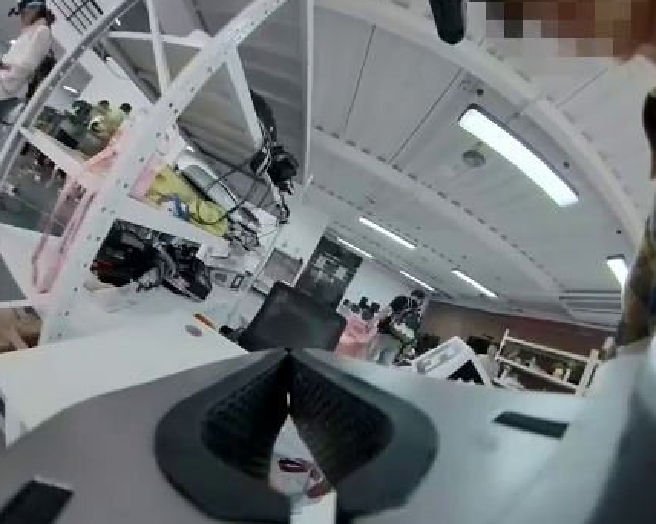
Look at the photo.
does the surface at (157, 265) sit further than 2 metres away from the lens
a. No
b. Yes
a
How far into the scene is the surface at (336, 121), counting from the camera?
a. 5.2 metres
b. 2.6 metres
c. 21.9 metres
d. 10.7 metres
b
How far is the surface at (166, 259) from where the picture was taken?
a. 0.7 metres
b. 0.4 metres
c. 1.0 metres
c
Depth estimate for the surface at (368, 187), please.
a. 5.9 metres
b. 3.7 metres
b
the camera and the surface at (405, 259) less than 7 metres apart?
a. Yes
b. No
a
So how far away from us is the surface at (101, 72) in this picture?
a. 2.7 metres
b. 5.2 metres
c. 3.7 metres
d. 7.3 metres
a
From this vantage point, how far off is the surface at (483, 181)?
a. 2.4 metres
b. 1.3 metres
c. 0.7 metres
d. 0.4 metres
a
